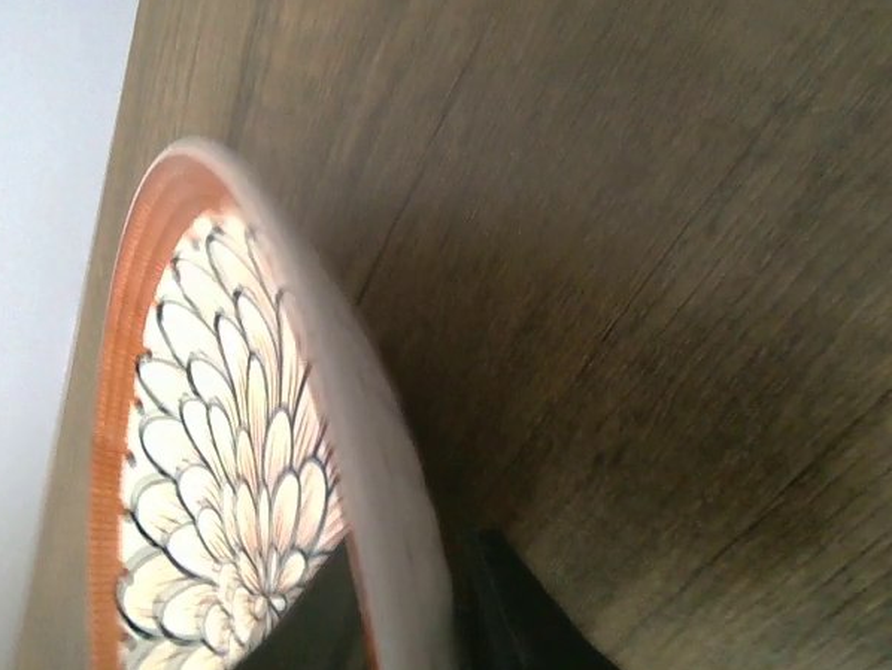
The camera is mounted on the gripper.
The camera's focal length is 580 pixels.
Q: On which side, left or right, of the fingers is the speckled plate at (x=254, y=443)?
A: left
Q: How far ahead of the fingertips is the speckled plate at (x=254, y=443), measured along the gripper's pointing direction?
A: 6.9 centimeters
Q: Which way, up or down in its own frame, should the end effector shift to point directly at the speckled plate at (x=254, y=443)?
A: down
